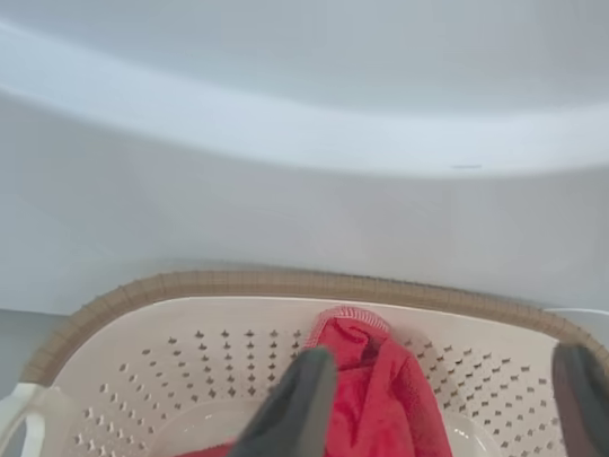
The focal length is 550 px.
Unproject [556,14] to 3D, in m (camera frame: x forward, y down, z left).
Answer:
(0.172, -0.070, -0.080)

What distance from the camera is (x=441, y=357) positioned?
313 mm

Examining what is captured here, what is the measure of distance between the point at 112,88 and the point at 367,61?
0.088 meters

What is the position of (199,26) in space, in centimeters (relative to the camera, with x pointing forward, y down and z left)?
(20.1, -6.4, 3.2)

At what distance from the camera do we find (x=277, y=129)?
0.722ft

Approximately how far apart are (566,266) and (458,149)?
0.113 m

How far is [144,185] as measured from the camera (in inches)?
9.90

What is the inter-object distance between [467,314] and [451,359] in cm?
3.8

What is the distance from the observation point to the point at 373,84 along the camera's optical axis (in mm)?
206

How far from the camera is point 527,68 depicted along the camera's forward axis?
189 mm

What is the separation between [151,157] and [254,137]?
4.1 centimetres

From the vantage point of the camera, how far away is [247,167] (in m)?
0.232

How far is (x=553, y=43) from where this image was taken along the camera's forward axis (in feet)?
0.590

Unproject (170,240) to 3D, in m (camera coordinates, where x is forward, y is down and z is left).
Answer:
(0.291, 0.008, 0.063)

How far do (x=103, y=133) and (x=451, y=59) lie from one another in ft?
0.418

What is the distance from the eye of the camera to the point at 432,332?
0.991ft

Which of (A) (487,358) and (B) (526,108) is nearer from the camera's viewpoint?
(B) (526,108)

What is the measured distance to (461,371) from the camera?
1.024ft

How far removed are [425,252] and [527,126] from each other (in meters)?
0.094
